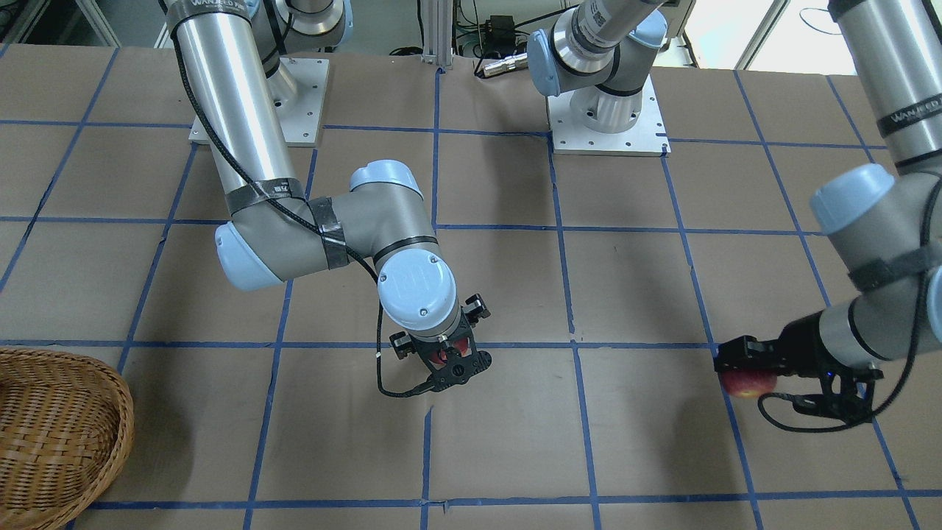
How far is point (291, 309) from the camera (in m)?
0.874
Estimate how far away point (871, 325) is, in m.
0.516
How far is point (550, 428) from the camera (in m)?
0.793
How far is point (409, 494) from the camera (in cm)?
73.9
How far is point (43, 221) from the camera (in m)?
0.939
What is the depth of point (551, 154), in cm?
107.5
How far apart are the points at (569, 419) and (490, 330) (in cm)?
18.9
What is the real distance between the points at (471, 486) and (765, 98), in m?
1.090
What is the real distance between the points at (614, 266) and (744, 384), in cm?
31.4
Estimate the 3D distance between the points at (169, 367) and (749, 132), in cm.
123.0
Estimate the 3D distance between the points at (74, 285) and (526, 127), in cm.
89.0
